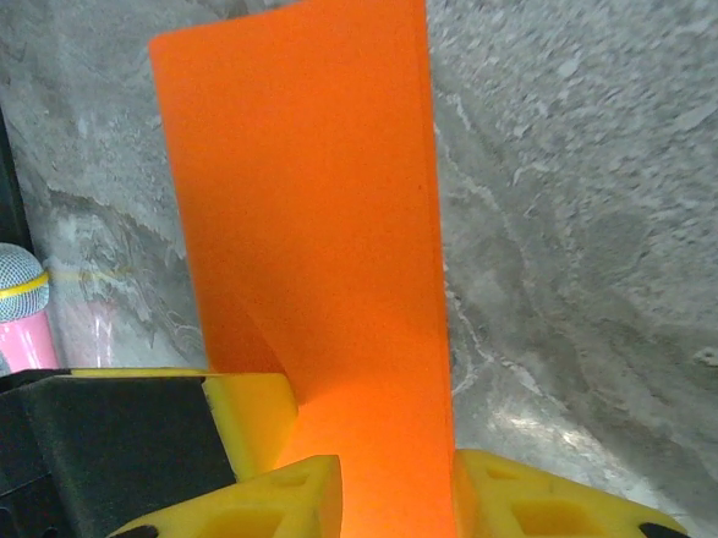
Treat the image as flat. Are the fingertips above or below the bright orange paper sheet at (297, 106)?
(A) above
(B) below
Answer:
B
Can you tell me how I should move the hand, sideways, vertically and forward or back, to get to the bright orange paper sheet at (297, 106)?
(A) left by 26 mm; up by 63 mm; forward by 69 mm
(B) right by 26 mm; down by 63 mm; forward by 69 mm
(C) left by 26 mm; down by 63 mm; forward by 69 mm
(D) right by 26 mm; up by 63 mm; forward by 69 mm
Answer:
A
